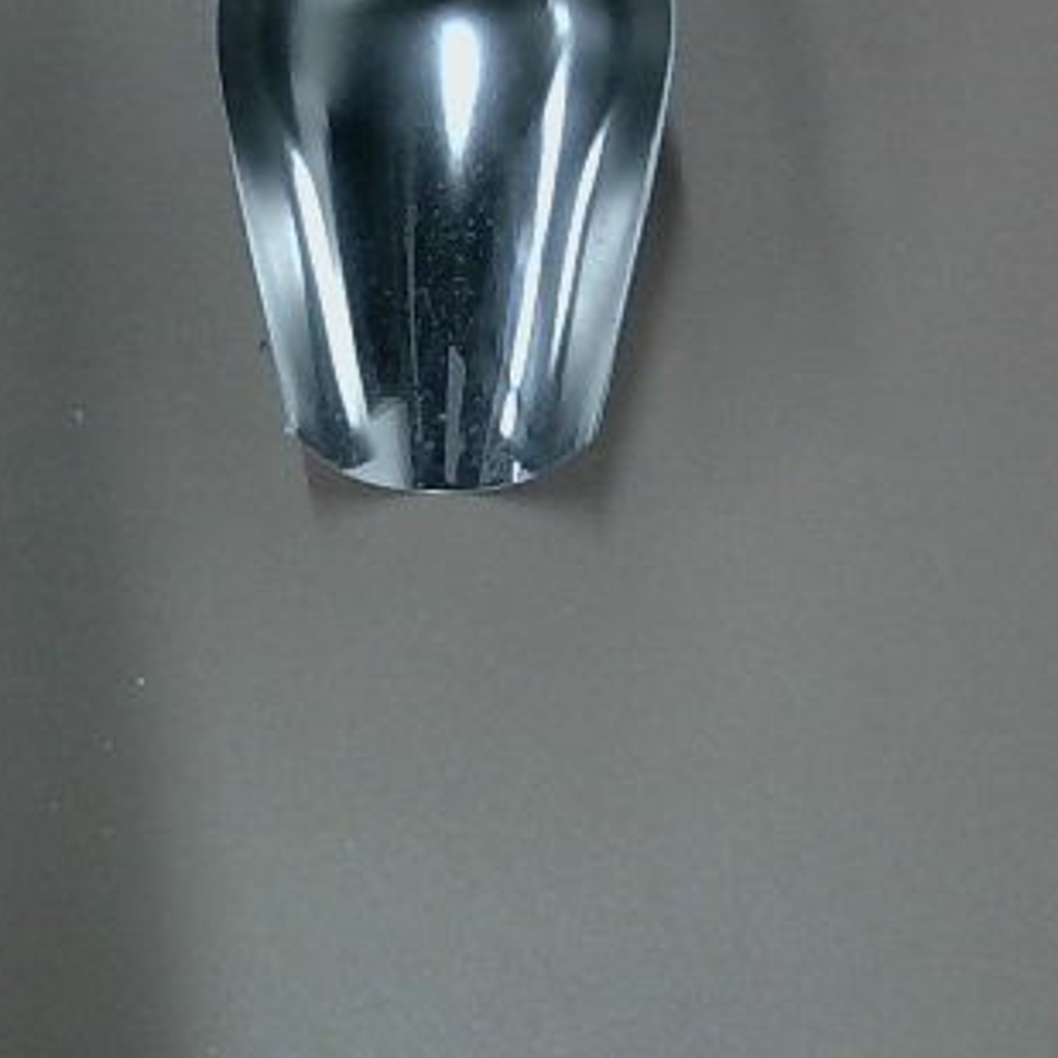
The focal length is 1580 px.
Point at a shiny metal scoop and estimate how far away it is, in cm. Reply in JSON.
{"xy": [450, 1], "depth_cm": 32.8}
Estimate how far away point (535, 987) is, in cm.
36.6
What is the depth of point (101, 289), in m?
0.368
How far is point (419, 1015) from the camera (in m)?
0.366
